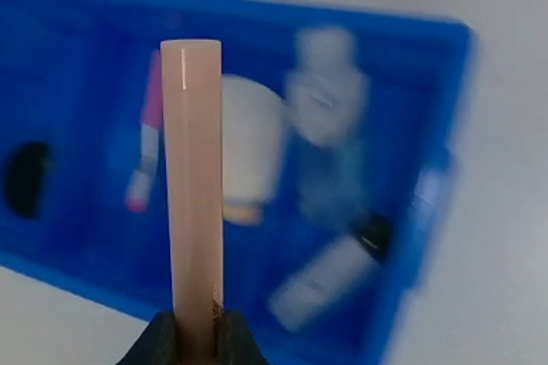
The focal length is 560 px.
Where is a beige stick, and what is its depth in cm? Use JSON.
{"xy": [192, 63], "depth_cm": 11.4}
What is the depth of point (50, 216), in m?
0.410
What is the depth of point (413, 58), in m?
0.312
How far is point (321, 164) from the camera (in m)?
0.325
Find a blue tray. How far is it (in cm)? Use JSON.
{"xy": [56, 58], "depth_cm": 47.1}
